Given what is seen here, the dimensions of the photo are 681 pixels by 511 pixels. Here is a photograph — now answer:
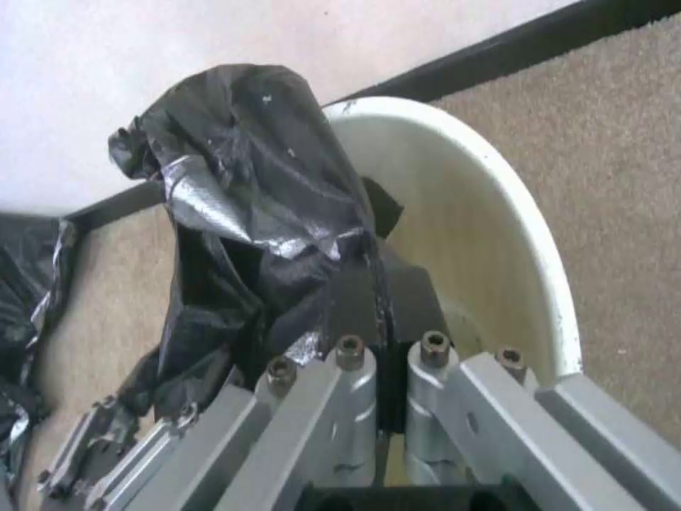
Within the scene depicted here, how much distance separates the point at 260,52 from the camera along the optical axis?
441 millimetres

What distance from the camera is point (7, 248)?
0.547 metres

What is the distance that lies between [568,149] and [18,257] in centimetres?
83.1

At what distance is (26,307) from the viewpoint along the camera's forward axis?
556 millimetres

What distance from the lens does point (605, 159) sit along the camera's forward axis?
0.422 meters

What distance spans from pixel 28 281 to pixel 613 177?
859mm

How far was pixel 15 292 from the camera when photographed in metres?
0.543

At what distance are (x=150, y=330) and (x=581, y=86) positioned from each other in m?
0.701

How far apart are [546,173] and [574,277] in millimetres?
107

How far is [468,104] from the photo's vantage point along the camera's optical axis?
499mm

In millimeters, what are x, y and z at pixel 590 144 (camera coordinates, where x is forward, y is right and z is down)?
(433, 315, -105)

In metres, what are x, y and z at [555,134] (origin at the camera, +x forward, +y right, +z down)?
(0.450, 0.281, -0.119)

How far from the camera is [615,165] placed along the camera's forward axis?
0.416 m

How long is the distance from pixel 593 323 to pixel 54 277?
79.8 centimetres

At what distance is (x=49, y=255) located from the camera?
0.570 m

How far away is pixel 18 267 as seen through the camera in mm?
547

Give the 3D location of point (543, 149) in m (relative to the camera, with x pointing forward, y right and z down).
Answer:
(0.450, 0.265, -0.104)
